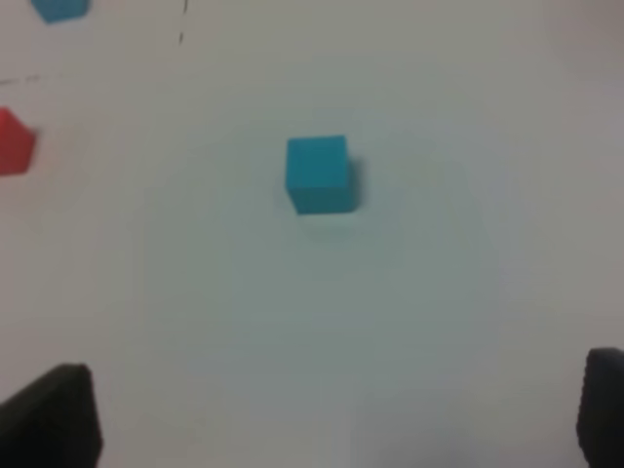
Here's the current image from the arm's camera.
If the blue cube @ (x=319, y=184) is towed to the left on screen, is it being pulled toward the red block @ (x=16, y=136)?
Answer:
yes
To nest the blue cube @ (x=319, y=184) onto the red block @ (x=16, y=136), which horizontal direction must the blue cube @ (x=319, y=184) move as the camera sees it: right or left?
Answer:
left
